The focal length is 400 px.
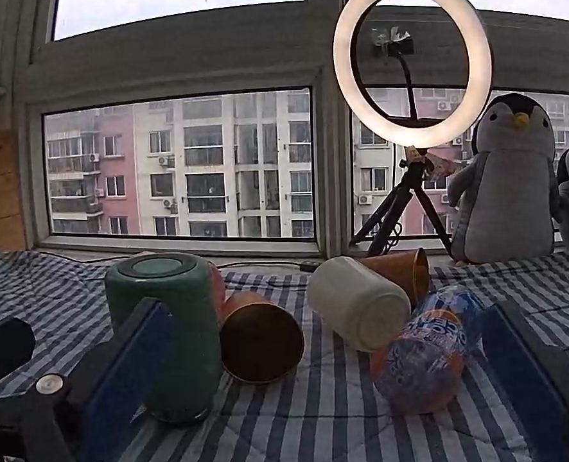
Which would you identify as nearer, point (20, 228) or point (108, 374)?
point (108, 374)

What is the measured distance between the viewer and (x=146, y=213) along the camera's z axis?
806 millimetres

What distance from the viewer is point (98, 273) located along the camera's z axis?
59.3cm

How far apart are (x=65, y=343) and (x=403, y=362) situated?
343mm

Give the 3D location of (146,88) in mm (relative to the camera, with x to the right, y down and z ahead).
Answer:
(-274, -267, 701)

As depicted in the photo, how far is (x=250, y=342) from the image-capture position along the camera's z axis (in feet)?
1.12

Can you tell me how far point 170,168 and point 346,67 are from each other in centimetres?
40.5

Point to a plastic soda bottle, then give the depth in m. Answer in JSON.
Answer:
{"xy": [429, 352], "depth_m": 0.247}

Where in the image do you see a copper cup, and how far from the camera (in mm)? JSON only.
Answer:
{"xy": [262, 342], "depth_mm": 340}

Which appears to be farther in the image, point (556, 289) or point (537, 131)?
point (537, 131)

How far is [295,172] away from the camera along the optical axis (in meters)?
0.74

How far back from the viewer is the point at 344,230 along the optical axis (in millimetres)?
694

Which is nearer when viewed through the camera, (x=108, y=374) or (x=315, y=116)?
(x=108, y=374)

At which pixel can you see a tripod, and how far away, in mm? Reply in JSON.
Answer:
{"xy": [414, 175], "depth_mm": 574}

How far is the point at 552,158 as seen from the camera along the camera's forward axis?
54.0 centimetres

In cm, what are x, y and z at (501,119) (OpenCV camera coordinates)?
(34.5, -17.5, 54.7)

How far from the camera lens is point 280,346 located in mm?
336

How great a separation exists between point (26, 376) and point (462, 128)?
1.909 ft

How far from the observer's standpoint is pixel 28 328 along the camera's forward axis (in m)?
0.13

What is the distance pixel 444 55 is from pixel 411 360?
0.52 m

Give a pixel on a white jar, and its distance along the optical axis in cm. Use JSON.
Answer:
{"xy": [362, 304], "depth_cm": 34.1}
